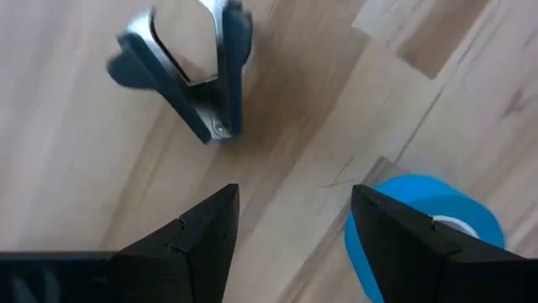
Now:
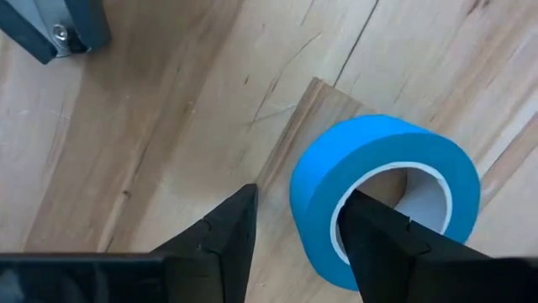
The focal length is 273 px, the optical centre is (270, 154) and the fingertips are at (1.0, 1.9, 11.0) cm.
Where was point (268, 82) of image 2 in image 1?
[348, 157]
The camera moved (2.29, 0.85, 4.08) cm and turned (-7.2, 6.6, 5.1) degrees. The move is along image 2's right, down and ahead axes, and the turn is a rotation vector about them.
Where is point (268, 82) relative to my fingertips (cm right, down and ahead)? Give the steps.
Match in image 1: (348, 157)
Lens distortion: small
Corrected for the turn = (348, 157) rotated by (7.2, -6.6, -5.1) degrees = (314, 117)
Parallax in x = 314 − 268 = 46 px
Pixels from centre = 314 − 270 = 44 px
Depth = (focal length × move right − pixels from centre × move ahead) / parallax = (273 × 2.29 − 44 × 4.08) / 46 = (625.17 − 179.52) / 46 = 445.65 / 46 = 9.7 cm
Right of the camera = (x − centre x) × depth / focal length = (268 − 270) × 9.7 / 273 = -0.1 cm
Down from the camera = (y − centre y) × depth / focal length = (82 − 154) × 9.7 / 273 = -2.6 cm
Offset = (right, down, depth) − fingertips = (-0.1, -2.6, 9.7) − (1.0, 1.9, 11.0) = (-1.1, -4.5, -1.3) cm
Between the fingers? no
